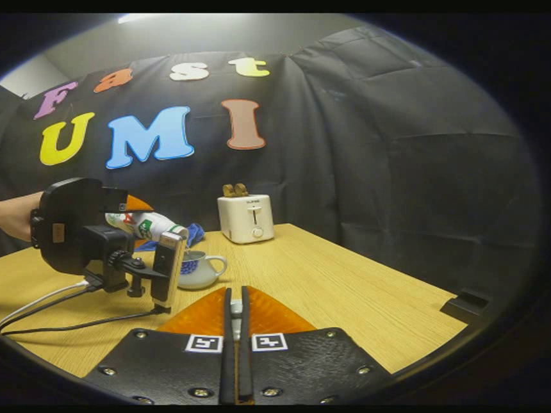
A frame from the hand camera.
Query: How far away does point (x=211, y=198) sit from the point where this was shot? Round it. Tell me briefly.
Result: Its depth is about 73 cm.
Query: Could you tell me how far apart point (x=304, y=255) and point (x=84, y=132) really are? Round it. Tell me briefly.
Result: Estimated: 111 cm.
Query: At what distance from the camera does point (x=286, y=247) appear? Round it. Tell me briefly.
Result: I'd estimate 51 cm.
